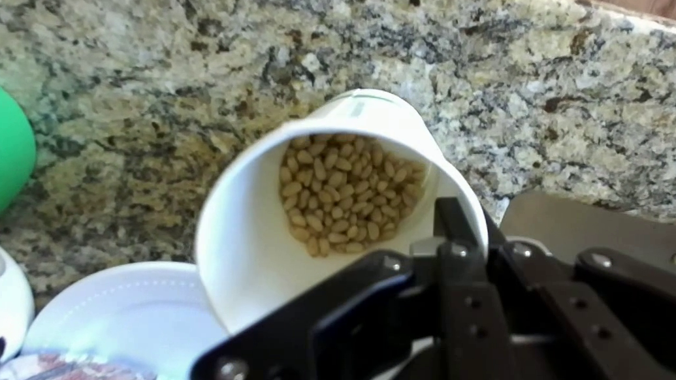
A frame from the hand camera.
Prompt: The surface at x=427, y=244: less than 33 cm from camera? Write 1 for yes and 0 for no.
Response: 1

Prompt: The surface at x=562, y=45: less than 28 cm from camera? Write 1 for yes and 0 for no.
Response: 1

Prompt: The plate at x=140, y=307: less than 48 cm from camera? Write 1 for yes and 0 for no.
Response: 1

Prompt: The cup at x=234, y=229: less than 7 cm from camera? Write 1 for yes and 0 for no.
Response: 0

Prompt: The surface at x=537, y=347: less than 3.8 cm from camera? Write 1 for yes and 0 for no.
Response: 0

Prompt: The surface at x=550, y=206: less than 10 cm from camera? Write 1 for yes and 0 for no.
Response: 0

